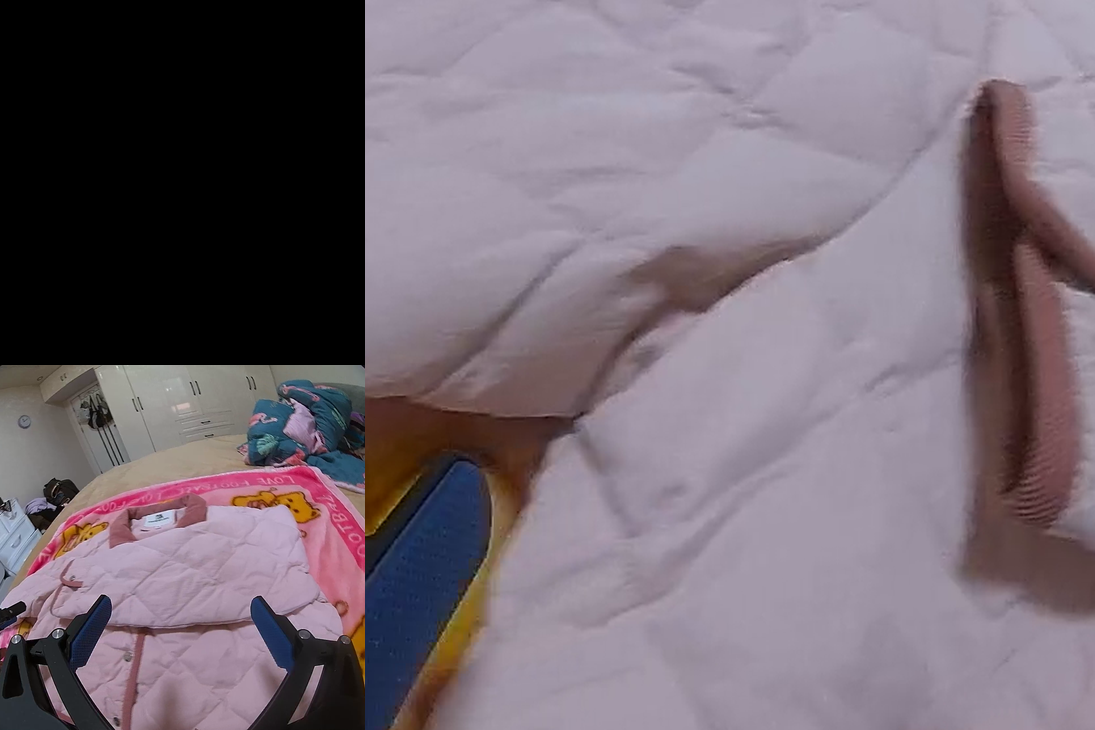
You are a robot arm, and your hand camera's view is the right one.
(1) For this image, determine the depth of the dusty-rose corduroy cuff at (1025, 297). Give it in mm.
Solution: 190mm
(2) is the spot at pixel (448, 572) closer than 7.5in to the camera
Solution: yes
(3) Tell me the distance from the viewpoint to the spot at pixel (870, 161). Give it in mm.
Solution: 232mm
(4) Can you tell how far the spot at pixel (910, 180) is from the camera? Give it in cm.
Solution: 23.3cm
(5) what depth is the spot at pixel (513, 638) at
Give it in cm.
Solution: 15.4cm
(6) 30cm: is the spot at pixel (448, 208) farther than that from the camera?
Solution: no
